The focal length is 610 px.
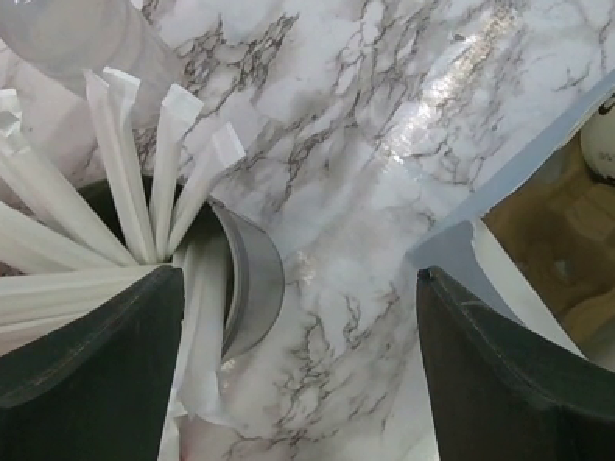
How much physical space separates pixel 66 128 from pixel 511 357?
1.398 feet

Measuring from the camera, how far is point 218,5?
447 mm

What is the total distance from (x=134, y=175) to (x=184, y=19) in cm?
22.4

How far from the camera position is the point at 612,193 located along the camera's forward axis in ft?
1.179

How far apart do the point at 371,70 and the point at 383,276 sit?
147 mm

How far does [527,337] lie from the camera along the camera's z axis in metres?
0.096

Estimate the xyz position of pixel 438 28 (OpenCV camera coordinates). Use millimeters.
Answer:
(95, -146, 431)

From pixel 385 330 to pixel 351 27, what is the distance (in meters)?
0.218

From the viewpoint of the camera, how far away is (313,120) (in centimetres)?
43.4

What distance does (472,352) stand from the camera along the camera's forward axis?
94 millimetres

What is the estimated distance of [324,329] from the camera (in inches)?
16.58

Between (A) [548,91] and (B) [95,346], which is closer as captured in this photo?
(B) [95,346]

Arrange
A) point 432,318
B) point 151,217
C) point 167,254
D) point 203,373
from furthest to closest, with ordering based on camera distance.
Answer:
point 167,254, point 151,217, point 203,373, point 432,318

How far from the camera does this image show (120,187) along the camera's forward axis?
278mm

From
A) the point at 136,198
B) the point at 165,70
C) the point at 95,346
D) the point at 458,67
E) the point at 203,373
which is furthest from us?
the point at 458,67

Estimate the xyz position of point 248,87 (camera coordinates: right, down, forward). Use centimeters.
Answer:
(-4.3, -10.4, 44.0)

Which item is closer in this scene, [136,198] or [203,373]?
[203,373]

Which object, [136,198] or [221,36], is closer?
[136,198]

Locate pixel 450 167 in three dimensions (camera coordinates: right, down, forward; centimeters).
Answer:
(10.0, -4.4, 42.3)

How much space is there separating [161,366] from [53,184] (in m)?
0.158

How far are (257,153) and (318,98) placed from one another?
5.9cm

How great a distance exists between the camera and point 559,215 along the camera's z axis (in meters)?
0.375

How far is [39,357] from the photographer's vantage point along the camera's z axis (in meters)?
0.090
